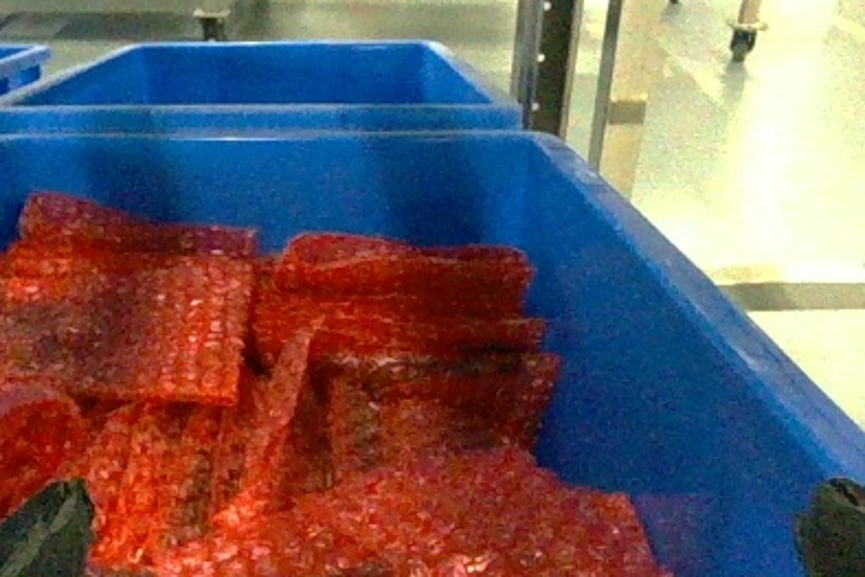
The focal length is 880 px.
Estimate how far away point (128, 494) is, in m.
0.329
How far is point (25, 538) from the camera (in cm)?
8.4
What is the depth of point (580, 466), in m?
0.394
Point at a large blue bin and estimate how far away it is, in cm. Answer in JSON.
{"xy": [174, 88], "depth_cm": 99.8}
